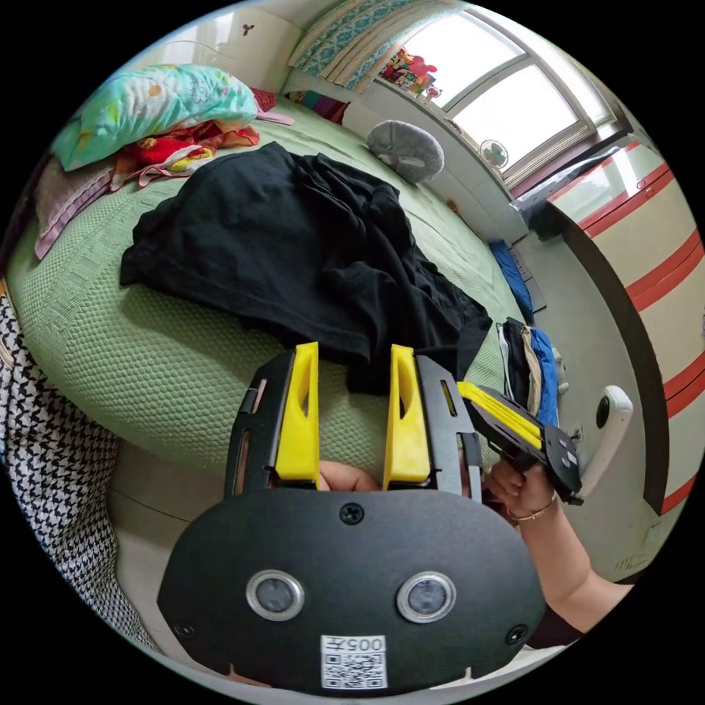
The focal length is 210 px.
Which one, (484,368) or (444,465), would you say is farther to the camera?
(484,368)

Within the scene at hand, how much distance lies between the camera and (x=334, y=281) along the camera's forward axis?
193 mm

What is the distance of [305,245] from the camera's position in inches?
7.57

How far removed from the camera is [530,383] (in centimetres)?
36.9

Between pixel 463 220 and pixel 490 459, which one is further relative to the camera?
pixel 463 220

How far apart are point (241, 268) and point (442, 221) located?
2.918 ft

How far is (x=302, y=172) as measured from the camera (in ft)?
0.700

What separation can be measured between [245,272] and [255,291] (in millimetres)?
20

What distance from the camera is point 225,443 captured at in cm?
14.6

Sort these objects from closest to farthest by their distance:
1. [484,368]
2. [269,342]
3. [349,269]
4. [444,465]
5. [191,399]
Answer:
[444,465], [191,399], [269,342], [349,269], [484,368]

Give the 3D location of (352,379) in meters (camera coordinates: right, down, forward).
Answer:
(-0.003, 0.025, 0.207)

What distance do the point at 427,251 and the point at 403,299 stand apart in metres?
0.301

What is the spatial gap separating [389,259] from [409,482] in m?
0.225

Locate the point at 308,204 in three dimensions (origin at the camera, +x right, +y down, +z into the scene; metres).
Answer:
(-0.055, -0.178, 0.203)

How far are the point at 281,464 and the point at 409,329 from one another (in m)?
0.191

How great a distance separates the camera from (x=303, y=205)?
7.84 inches

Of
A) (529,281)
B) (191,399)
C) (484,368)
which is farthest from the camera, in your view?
(529,281)

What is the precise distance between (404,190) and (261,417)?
883 mm

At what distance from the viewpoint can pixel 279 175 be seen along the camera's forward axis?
196 millimetres

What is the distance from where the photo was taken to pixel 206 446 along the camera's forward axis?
5.48 inches

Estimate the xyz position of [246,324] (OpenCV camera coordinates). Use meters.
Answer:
(-0.094, -0.026, 0.163)

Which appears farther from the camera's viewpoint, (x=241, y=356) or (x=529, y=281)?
(x=529, y=281)

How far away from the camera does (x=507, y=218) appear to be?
1.042 metres
